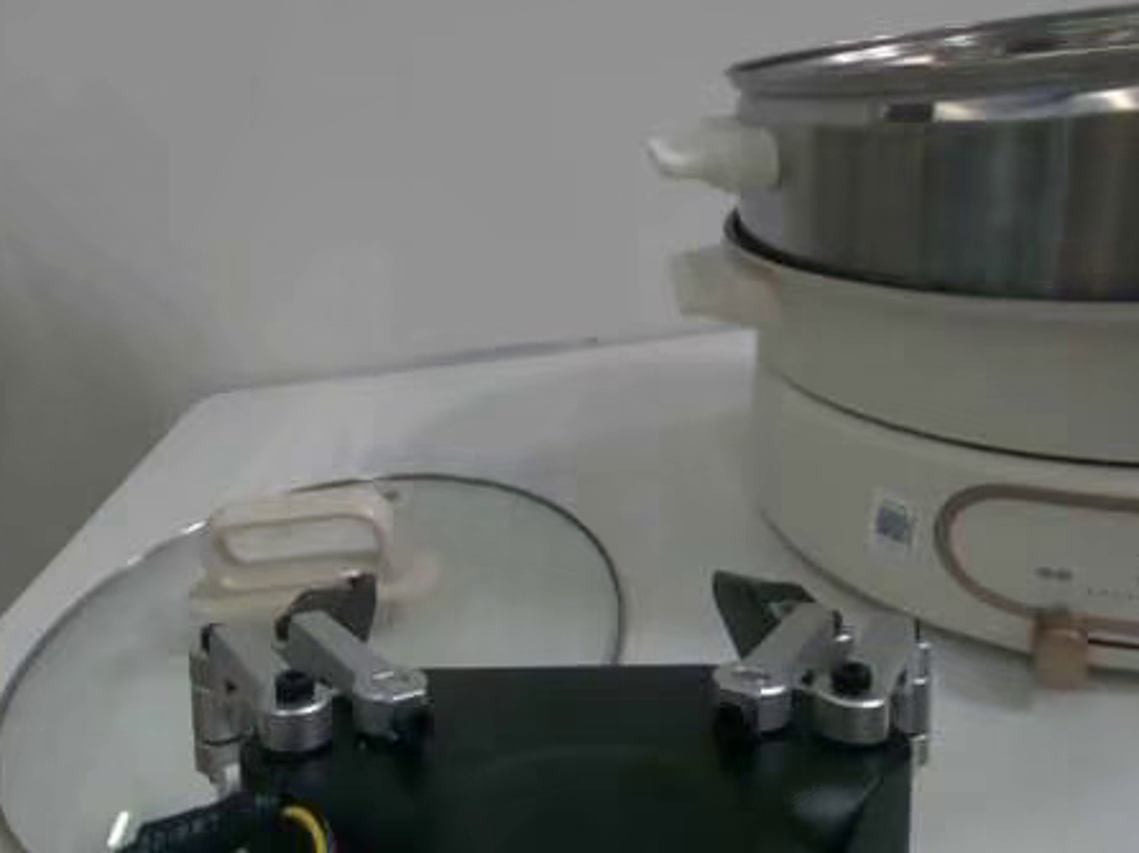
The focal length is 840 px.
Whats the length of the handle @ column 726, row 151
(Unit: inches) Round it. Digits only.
2

